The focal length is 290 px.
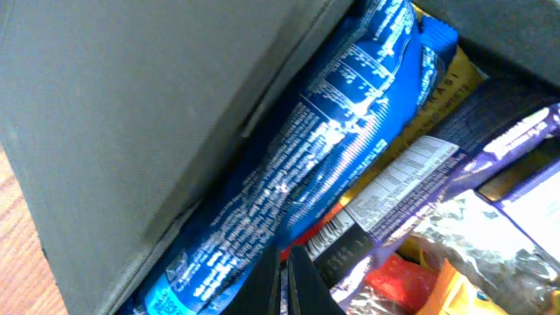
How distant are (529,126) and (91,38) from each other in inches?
6.78

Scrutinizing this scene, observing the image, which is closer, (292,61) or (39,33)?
(292,61)

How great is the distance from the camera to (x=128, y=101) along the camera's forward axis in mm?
108

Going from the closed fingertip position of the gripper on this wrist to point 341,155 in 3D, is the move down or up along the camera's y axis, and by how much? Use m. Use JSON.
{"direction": "up", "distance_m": 0.035}

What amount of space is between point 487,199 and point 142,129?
135 mm

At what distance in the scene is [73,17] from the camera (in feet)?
0.42

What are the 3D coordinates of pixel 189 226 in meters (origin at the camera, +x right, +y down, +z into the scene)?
(-0.038, 0.028, 0.117)

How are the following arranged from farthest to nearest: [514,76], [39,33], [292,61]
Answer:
[39,33] > [514,76] > [292,61]

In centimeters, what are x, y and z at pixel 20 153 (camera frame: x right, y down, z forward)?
(-14.8, -0.2, 15.9)

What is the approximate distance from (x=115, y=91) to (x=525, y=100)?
0.496 ft

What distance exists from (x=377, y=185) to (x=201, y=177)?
0.06 metres

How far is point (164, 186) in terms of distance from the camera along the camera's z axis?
9.9 cm

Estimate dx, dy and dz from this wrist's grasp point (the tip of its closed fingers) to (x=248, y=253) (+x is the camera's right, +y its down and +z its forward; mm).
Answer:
(-11, 1, 7)

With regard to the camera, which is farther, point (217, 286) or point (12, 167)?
point (12, 167)

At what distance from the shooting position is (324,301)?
2.31 inches

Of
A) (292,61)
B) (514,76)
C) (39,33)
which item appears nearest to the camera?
(292,61)

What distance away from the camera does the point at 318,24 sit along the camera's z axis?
0.08 metres

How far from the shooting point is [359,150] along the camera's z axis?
0.10 metres

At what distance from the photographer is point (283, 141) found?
98 millimetres

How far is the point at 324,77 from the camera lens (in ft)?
0.31

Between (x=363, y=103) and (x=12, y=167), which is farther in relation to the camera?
(x=12, y=167)

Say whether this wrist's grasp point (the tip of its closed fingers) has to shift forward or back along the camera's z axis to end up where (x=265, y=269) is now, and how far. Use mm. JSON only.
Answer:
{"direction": "back", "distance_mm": 22}

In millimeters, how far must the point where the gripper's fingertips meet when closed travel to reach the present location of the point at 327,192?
28

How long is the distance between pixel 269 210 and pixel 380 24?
2.77 inches

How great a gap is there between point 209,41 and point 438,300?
0.13 metres

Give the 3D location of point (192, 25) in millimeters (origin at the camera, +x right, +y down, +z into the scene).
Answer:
(-29, -43, 92)

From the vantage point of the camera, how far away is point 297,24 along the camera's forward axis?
75mm
